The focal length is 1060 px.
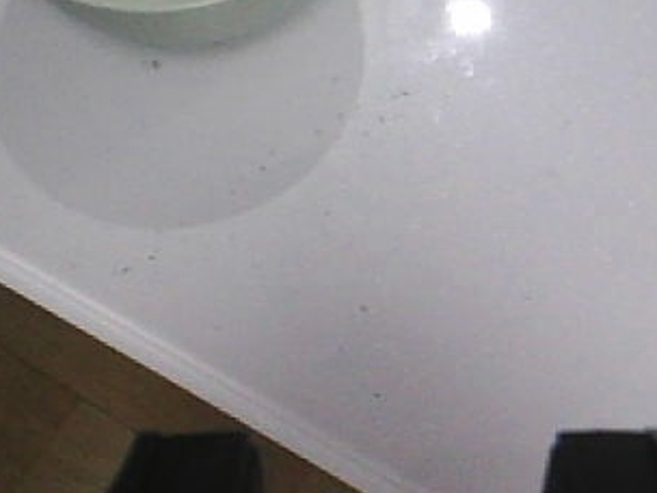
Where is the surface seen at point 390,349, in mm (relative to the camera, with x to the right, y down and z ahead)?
(20, 33, 343)

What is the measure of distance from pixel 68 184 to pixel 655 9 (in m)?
0.219

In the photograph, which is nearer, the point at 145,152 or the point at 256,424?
the point at 256,424

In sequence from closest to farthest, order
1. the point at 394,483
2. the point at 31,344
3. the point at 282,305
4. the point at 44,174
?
the point at 394,483
the point at 282,305
the point at 44,174
the point at 31,344

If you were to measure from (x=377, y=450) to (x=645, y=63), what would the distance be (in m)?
0.167

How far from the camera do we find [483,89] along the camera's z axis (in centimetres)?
37.5

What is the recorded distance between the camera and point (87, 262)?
36.0 centimetres

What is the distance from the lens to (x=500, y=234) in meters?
0.355

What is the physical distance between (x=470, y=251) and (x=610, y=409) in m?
0.068

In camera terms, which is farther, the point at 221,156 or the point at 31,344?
the point at 31,344

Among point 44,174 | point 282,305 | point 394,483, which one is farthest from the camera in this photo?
point 44,174

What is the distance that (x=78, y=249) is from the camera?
0.362m

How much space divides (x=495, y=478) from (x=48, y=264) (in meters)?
0.162

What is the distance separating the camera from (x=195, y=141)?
1.227 ft

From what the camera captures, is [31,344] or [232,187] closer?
[232,187]

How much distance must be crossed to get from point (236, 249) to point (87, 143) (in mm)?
67

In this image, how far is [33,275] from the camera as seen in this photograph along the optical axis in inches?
14.19

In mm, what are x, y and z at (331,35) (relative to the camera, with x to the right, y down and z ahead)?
(1, -77, 386)

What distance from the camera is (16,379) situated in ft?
3.787

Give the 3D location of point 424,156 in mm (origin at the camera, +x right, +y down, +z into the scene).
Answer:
(33, -31, 367)

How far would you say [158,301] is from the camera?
0.354m

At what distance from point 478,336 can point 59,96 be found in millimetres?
171

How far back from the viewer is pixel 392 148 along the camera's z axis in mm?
369
